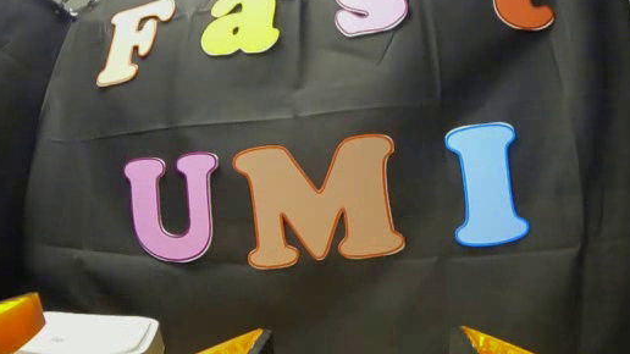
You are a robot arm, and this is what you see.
From where this photo was taken, how far away is pixel (138, 42) in mm?

It's about 1150 millimeters away.

the depth at pixel (539, 342) in mm?

Its depth is about 657 millimeters.

Camera distance of pixel (542, 5) in mm?

Approximately 861 millimeters.

distance pixel (138, 42) and pixel (539, 342)
(in mm)

I'd say 1436 millimeters.

Along the viewing direction, how far away is pixel (215, 103) in mm?

984 millimeters, roughly.

Checking: how far is pixel (539, 316) from pixel (529, 15) in mm?

roughly 833 millimeters

In this photo, does pixel (529, 15) lie less than 2000 millimeters from the point the shot was taken from?

yes

distance from camera to pixel (539, 316) in mm?

I'd estimate 669 millimeters.

